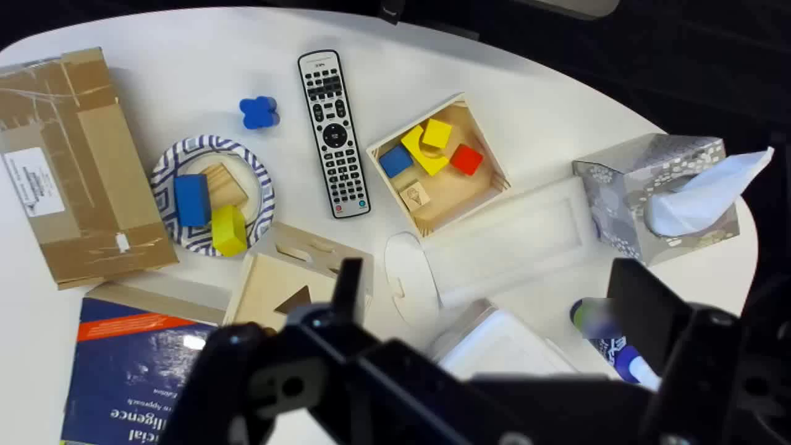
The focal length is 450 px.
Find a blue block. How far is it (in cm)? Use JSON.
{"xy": [190, 186], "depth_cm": 55.5}
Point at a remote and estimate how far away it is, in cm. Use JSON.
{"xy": [322, 82], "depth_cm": 54.7}
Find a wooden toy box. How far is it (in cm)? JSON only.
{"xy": [460, 192], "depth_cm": 60.7}
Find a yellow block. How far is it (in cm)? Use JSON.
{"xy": [229, 237], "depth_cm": 54.7}
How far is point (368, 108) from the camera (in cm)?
57.8
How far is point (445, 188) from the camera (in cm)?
60.5
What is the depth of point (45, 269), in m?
0.609
